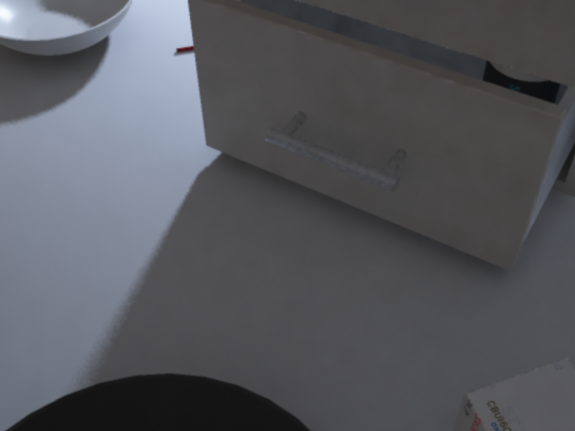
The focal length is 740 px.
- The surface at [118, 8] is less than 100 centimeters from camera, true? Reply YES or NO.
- YES.
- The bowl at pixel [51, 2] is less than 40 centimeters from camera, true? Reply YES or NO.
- NO.
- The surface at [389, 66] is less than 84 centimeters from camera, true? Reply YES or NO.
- YES.
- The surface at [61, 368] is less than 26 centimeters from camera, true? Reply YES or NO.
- NO.
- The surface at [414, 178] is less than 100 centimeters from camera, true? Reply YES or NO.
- YES.
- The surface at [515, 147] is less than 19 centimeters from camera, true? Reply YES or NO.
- NO.
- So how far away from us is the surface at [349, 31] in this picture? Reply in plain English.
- The depth of the surface at [349, 31] is 74.7 centimeters.
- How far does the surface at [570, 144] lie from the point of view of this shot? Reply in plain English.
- The z-distance from the camera to the surface at [570, 144] is 59.7 centimeters.
